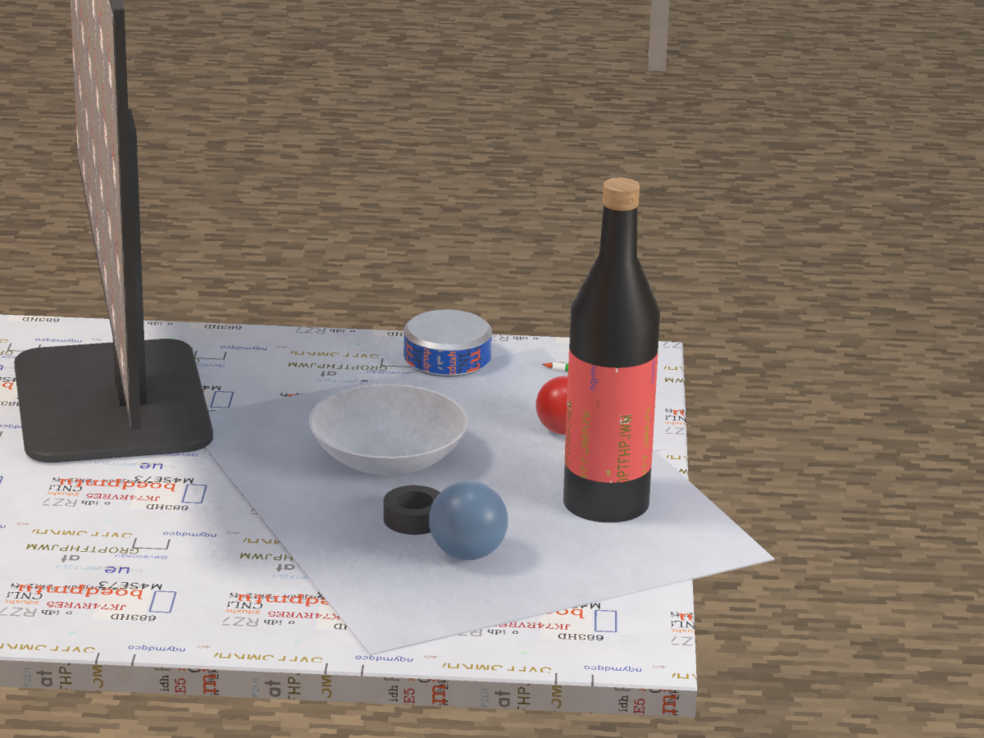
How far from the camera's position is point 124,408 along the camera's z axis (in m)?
2.493

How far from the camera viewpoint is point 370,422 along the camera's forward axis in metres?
2.476

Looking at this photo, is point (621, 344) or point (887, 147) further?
point (887, 147)

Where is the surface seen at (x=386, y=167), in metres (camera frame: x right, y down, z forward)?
(-0.205, -0.392, 5.279)

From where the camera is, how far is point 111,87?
2129 mm

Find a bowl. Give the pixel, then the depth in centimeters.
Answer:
(388, 427), 247.7 centimeters

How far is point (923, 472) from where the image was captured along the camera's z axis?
4.218 m

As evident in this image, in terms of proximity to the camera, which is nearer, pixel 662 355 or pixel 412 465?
pixel 412 465

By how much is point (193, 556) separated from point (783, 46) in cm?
388.1

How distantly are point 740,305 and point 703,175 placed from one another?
595 mm

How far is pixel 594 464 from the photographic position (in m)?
2.322

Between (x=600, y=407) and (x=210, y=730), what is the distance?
55.11 inches

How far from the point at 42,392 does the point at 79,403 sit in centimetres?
4.4

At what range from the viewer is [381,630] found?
2.180 metres

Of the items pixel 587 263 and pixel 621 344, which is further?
pixel 587 263

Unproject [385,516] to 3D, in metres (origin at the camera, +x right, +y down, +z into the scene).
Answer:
(-0.091, 0.127, 2.328)

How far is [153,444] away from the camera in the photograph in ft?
7.982

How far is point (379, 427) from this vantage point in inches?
97.47

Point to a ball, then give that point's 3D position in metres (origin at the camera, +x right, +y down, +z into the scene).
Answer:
(468, 520), at (-0.019, 0.125, 2.243)
